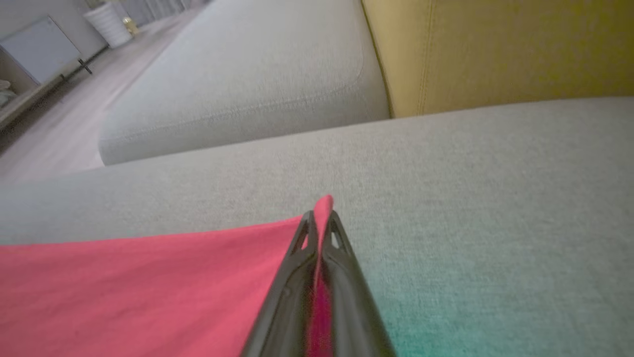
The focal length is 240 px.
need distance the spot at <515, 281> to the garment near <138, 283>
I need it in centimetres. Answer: Best guess: 21.6cm.
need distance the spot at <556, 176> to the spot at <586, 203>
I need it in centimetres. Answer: Best guess: 2.4cm.
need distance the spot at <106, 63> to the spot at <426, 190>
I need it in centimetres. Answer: Best guess: 317.7cm.
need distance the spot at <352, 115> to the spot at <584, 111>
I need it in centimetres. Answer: Best guess: 25.5cm.
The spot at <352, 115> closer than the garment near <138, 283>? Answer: No.
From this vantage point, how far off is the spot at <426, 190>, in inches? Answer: 6.5in, roughly.
